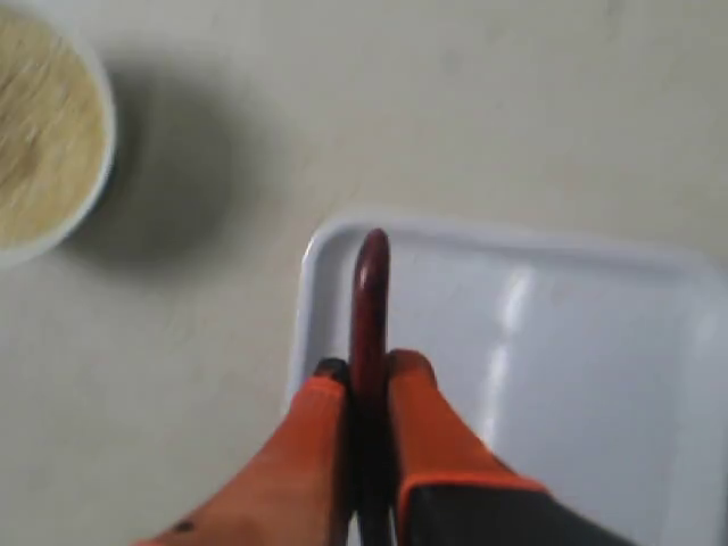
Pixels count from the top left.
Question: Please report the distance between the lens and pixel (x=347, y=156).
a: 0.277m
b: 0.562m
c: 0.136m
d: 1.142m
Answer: a

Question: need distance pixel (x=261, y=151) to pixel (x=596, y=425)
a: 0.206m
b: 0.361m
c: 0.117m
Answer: a

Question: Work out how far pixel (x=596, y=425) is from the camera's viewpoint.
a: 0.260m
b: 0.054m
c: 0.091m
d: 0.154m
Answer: a

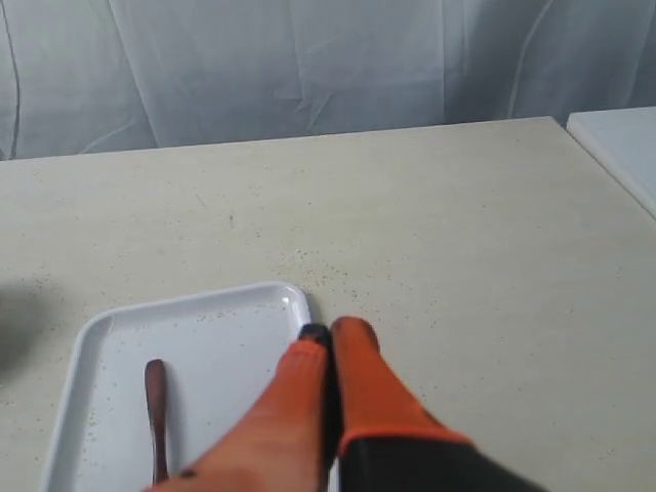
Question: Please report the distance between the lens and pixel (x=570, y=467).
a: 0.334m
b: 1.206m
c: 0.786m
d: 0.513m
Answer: a

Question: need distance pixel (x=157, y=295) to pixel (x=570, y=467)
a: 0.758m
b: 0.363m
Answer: b

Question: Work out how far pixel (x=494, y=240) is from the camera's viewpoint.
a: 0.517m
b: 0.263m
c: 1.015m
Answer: a

